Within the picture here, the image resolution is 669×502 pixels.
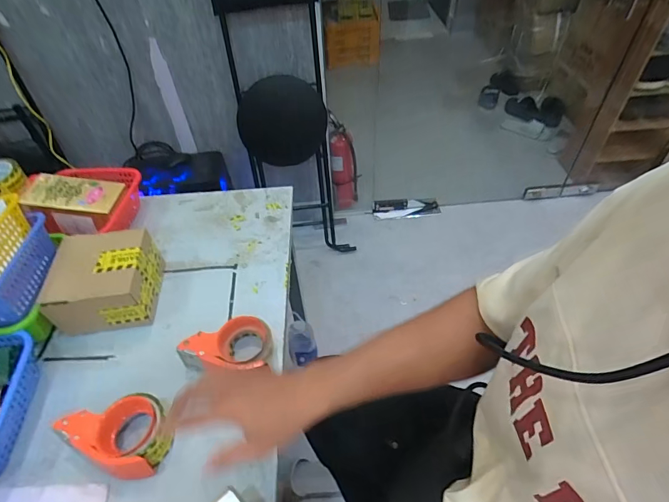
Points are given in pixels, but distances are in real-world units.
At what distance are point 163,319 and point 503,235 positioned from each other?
162.3cm

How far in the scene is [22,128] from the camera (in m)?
1.385

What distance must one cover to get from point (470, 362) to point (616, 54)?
1777 millimetres

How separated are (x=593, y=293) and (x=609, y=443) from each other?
91 mm

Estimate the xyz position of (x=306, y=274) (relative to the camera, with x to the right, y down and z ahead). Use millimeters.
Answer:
(-123, 100, 1690)

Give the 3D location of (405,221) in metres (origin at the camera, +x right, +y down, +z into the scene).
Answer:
(0.333, -0.142, 1.911)

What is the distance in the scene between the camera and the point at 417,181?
2239 millimetres

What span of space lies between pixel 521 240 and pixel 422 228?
443mm

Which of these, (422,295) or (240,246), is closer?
(240,246)

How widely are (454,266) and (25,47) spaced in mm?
1769

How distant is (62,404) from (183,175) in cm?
106.5

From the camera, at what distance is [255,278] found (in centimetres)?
74.5

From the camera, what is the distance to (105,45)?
1220 mm

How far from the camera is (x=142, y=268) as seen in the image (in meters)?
0.668

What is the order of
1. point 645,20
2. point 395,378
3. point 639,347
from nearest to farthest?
point 639,347 → point 395,378 → point 645,20

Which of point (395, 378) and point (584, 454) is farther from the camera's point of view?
point (395, 378)

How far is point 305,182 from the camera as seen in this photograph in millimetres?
1643

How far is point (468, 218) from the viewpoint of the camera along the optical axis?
6.281 feet

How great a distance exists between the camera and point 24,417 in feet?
1.822

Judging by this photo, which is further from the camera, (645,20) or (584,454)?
(645,20)

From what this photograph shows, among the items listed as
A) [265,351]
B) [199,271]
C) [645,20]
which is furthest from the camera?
[645,20]

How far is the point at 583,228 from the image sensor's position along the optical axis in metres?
0.321

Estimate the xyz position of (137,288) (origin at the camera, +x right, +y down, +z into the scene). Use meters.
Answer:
(-0.330, 0.063, 0.641)
